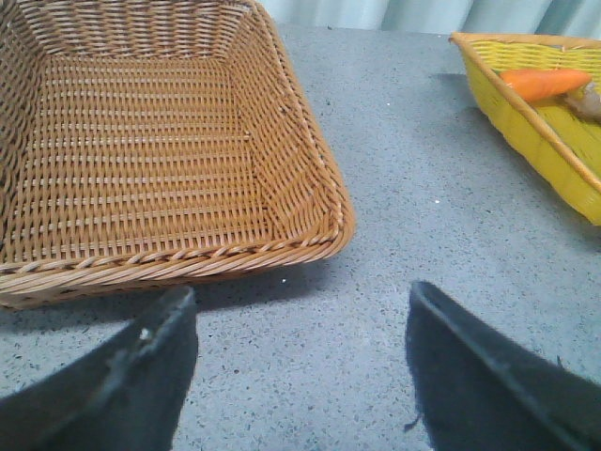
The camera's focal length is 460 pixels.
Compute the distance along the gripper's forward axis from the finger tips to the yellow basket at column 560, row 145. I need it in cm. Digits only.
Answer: 28.0
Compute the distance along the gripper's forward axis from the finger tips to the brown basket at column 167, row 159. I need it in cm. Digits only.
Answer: 25.5
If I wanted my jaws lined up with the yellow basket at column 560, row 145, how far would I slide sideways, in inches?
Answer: right: 8.6
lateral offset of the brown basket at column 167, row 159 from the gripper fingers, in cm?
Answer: left: 10.0
